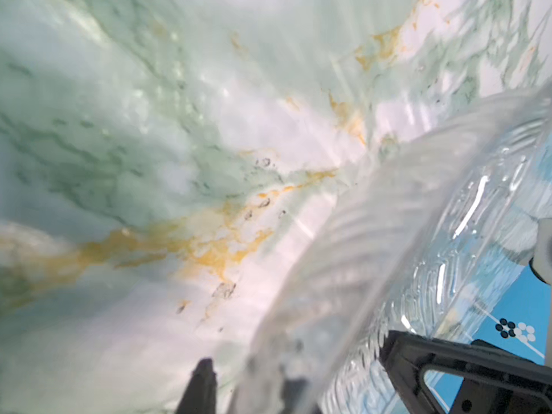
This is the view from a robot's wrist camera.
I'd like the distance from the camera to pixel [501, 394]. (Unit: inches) 7.5 in.
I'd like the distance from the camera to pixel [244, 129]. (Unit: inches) 3.5 in.
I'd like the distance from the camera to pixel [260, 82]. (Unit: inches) 3.3 in.
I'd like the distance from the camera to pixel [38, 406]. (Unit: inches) 3.7 in.
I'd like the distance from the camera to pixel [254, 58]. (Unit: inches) 3.1 in.
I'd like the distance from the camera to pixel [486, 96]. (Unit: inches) 7.2 in.
